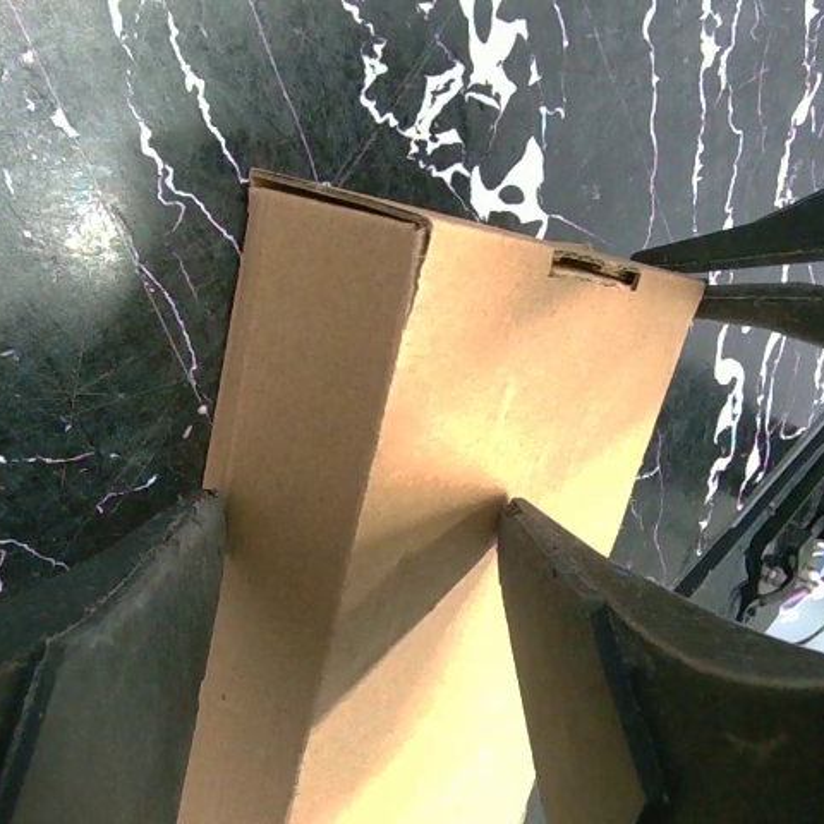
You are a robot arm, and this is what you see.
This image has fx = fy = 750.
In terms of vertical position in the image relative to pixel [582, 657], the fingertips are further up.
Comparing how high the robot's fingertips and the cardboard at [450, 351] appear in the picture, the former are lower.
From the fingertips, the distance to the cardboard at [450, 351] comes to 4.6 cm.
